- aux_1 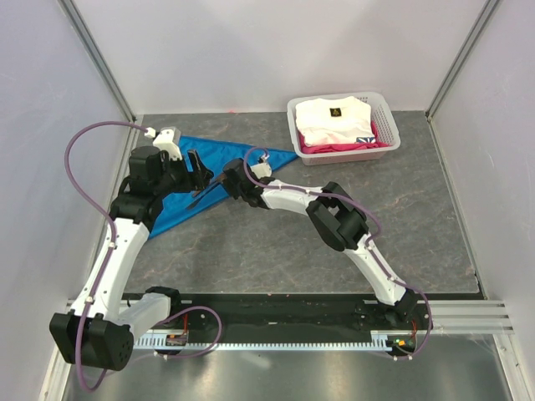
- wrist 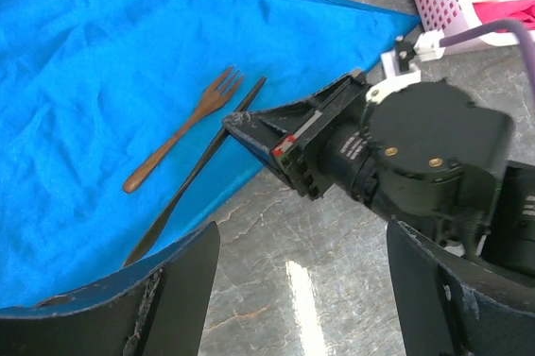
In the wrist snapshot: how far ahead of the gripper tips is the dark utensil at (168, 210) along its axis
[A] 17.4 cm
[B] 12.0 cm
[B] 12.0 cm

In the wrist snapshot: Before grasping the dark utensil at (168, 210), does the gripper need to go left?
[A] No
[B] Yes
[B] Yes

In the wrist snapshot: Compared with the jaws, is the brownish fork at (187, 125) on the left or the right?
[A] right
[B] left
[B] left

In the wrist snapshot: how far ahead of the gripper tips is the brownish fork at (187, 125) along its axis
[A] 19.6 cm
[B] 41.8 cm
[A] 19.6 cm

